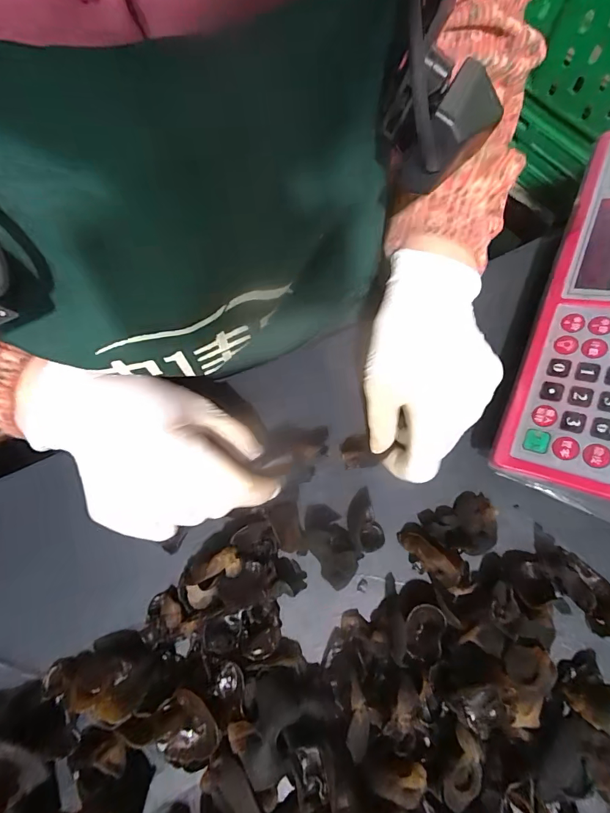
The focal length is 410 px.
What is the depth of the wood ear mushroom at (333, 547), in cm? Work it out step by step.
Opposite edges: (307, 507), (351, 581)
Actual size ~ 6.0 cm
Size in the image = sqrt((351 - 307)**2 + (581 - 507)**2) = 86 px
Distance from the camera = focal length * actual size / size in the image = 410 * 6.0 / 86 = 28.6 cm
